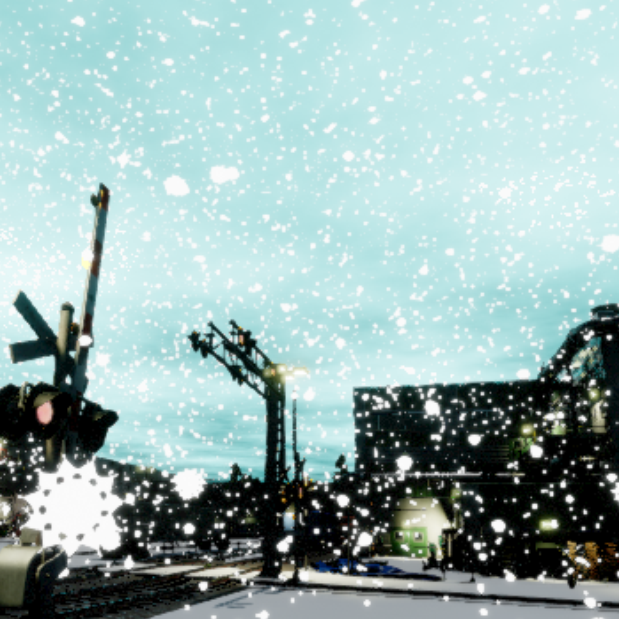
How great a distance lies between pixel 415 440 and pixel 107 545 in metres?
48.9

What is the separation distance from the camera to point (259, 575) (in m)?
22.2

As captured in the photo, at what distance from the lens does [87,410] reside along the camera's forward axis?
789 cm

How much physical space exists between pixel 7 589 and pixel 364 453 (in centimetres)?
4649

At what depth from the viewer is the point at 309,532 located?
2893 centimetres

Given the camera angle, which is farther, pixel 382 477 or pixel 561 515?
pixel 382 477

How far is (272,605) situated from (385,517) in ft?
114

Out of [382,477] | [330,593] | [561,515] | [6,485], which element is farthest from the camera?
[6,485]

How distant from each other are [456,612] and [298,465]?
8094 millimetres

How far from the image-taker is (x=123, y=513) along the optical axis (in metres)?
35.2

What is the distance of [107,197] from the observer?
962cm

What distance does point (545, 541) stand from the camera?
105 ft

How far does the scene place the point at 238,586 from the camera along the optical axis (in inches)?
796

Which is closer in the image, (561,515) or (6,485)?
(561,515)

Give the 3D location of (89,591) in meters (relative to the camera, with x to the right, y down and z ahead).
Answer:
(-6.57, 8.43, 15.22)

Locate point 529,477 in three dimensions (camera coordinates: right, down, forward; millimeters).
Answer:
(16628, 13242, 44279)

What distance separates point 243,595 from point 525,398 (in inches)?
1502

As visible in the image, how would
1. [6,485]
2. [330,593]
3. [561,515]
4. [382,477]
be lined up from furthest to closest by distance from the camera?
1. [6,485]
2. [382,477]
3. [561,515]
4. [330,593]

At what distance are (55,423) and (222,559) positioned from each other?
28.7 metres

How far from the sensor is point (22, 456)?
214 ft

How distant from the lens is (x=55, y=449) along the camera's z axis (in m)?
7.29

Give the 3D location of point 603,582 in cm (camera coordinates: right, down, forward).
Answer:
(1475, 1399, 2881)
